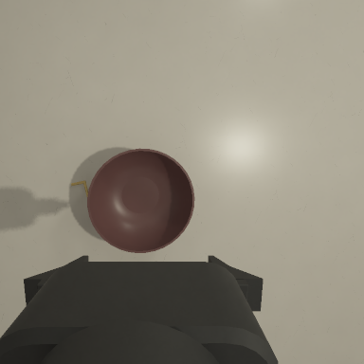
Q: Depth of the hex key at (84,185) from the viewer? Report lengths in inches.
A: 14.2 inches
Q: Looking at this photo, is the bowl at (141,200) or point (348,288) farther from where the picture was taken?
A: point (348,288)
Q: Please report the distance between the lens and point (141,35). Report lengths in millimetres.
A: 350 millimetres
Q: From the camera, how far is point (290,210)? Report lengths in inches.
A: 17.7 inches
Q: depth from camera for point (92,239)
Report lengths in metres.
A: 0.379 metres
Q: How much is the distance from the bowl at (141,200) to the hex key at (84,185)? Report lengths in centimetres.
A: 8.7 centimetres
